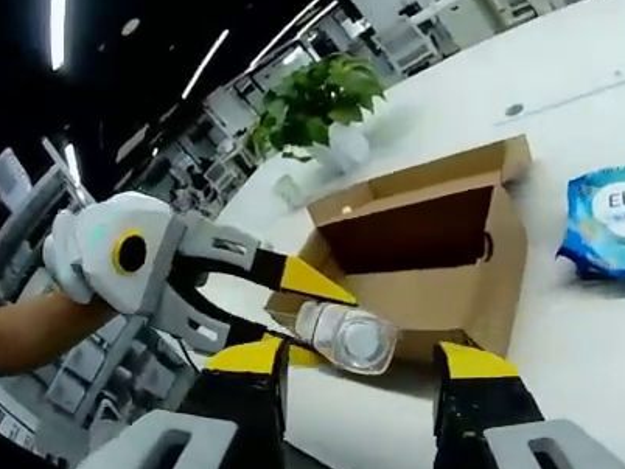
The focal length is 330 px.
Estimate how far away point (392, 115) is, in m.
1.00
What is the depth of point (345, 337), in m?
0.13
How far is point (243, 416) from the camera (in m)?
0.06
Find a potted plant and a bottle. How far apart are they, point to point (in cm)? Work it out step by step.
Potted plant: pixel (310, 114), depth: about 74.4 cm
Bottle: pixel (352, 336), depth: about 13.4 cm
Offset in the image plane: about 26.6 cm
Depth offset = 74.4 - 13.4 = 61.0 cm
Straight-line distance = sqrt(offset in the image plane^2 + depth offset^2) = sqrt(26.6^2 + 61.0^2) = 66.5 cm
